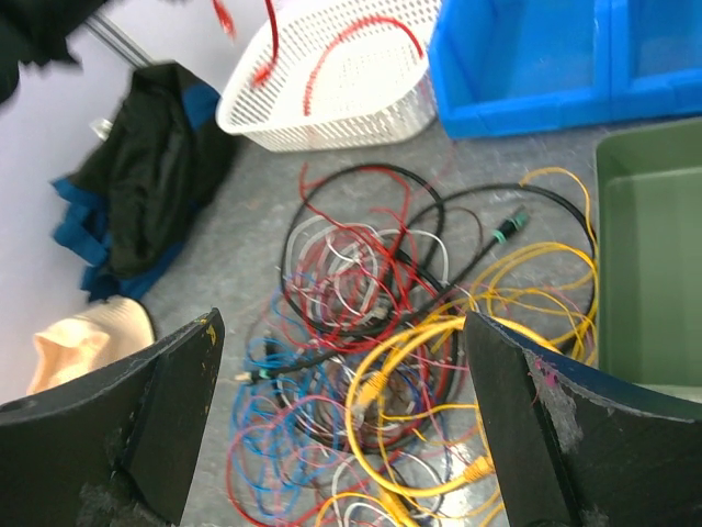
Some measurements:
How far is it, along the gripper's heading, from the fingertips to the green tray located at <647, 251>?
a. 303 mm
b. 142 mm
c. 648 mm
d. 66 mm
b
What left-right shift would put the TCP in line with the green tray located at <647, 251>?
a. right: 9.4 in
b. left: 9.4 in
a
